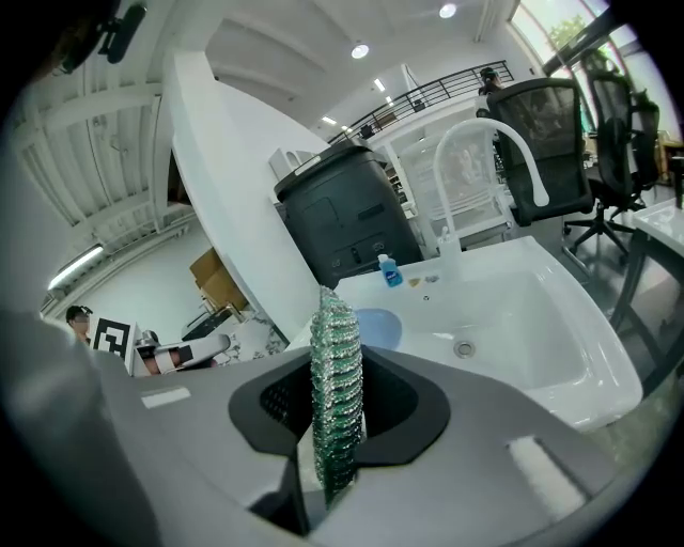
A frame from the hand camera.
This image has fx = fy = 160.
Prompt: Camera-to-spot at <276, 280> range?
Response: 0.662 m

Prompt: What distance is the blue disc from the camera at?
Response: 0.416 m

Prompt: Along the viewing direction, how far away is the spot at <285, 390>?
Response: 0.066 m

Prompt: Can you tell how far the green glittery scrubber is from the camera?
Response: 0.067 m

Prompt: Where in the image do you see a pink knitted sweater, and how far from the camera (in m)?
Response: I can't tell, because I don't see any pink knitted sweater.

